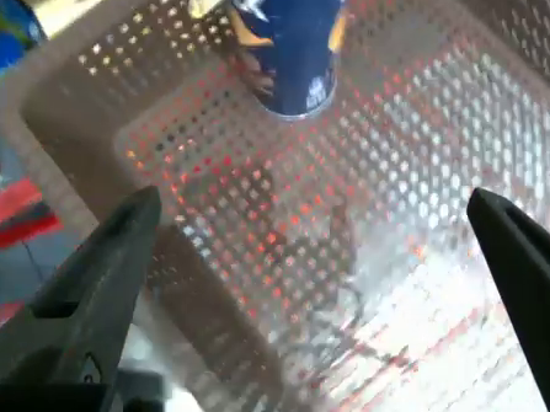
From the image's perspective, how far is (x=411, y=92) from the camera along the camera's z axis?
32.8cm

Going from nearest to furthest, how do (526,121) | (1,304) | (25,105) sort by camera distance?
(25,105), (526,121), (1,304)

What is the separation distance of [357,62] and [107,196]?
220mm

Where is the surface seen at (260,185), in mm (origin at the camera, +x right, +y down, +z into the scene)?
(-12, -17, 323)

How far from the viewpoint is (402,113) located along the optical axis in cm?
32.6

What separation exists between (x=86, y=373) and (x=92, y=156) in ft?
0.817

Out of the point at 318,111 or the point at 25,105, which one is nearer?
the point at 25,105

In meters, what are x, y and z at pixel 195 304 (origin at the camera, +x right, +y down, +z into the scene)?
(-0.053, 0.065, 0.268)

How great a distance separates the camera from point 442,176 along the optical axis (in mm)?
319

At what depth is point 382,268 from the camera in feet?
1.017

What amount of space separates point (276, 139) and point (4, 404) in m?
0.281

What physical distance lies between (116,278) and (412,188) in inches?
10.64

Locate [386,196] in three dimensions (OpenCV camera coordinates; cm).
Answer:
(8.9, -0.8, 31.9)

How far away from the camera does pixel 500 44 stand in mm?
327

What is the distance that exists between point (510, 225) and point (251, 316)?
0.233 m

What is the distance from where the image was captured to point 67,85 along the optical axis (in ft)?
0.875

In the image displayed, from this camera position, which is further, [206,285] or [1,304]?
[1,304]

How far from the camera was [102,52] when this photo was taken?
266mm

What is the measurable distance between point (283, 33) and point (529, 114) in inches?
9.04

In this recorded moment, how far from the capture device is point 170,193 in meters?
0.321

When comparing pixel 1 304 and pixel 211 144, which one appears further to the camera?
pixel 1 304

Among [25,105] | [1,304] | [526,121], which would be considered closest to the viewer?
[25,105]

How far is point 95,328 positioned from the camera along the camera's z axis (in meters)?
0.083
